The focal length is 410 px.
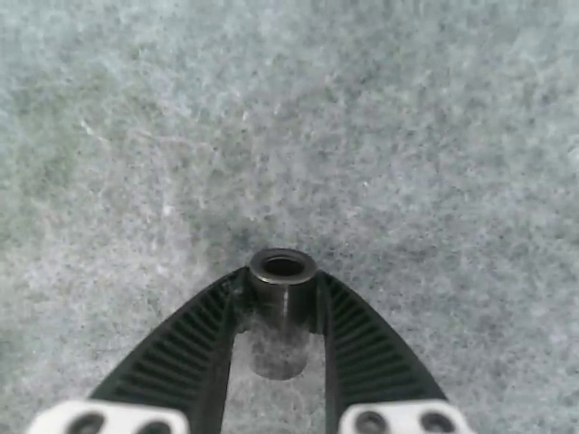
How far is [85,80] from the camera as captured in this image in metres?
0.125

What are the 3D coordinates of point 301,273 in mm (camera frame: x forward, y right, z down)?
(114, 1, 16)

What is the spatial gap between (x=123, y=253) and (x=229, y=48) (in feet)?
0.238

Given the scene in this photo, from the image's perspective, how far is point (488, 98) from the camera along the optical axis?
0.387 feet

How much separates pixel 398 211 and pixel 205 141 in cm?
6.3

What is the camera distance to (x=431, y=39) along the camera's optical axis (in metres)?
0.116

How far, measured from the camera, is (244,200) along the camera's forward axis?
127 millimetres

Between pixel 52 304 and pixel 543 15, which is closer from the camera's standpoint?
pixel 543 15

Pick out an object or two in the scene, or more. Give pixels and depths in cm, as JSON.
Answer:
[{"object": "dark sleeve", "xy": [281, 302], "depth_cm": 11.1}]

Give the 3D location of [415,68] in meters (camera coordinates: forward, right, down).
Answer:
(0.118, 0.034, -0.043)

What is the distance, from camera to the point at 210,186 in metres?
0.127

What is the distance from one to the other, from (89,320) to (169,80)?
0.274 ft

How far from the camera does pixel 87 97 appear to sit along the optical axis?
0.126 meters

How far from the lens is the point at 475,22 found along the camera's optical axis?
0.115 meters

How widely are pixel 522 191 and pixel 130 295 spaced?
0.127 m

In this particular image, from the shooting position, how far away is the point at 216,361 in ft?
0.307
